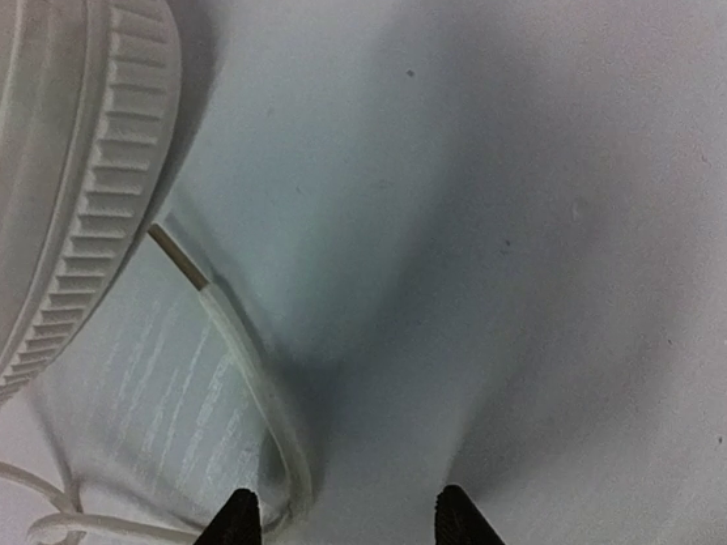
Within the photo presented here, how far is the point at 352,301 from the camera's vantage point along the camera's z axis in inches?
3.74

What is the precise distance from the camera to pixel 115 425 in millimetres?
102

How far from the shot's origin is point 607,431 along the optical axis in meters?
0.091

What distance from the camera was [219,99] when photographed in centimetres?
9.6

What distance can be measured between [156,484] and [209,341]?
0.045 meters

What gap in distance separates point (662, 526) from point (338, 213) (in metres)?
0.118

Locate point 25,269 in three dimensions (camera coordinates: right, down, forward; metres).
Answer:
(-0.064, -0.001, 0.068)

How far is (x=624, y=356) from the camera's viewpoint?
0.295 ft

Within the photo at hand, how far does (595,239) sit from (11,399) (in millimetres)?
167

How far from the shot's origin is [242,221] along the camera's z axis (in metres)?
0.097

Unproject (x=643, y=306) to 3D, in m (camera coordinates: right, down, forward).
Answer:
(0.064, 0.007, 0.089)

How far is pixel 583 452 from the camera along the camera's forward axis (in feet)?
0.300

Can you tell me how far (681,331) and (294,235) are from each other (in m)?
0.093

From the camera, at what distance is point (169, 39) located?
79mm

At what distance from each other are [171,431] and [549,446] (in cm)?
9.1

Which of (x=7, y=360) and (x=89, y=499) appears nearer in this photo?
(x=7, y=360)

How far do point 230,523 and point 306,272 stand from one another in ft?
0.178

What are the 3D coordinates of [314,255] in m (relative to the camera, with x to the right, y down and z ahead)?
(-0.010, -0.004, 0.095)

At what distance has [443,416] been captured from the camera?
9.4cm
